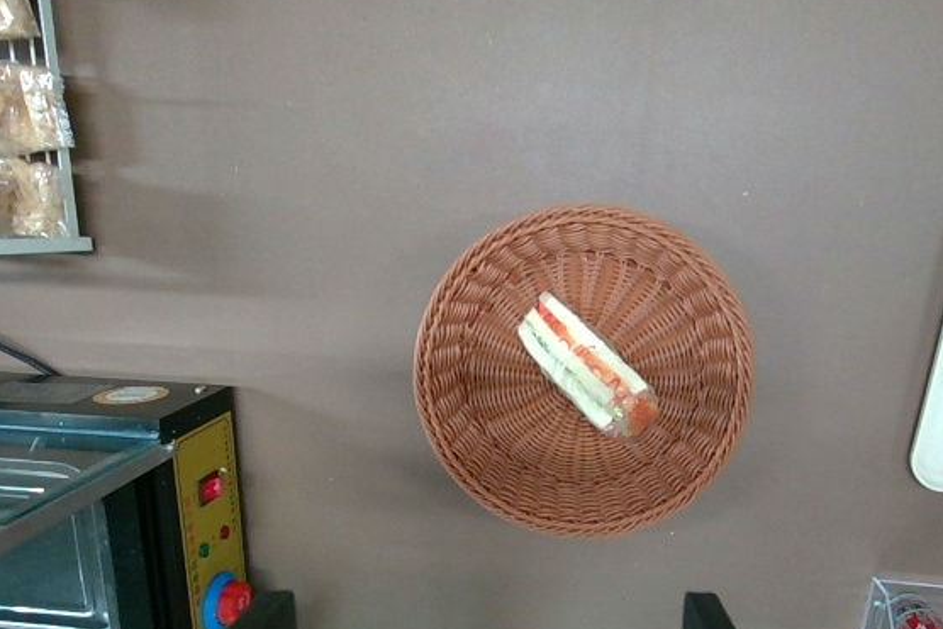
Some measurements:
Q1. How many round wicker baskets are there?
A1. Just one.

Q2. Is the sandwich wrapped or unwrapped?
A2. Wrapped in clear plastic.

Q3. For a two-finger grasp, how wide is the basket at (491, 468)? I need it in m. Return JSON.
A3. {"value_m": 0.290}

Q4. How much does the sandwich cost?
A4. The photo doesn't show its price.

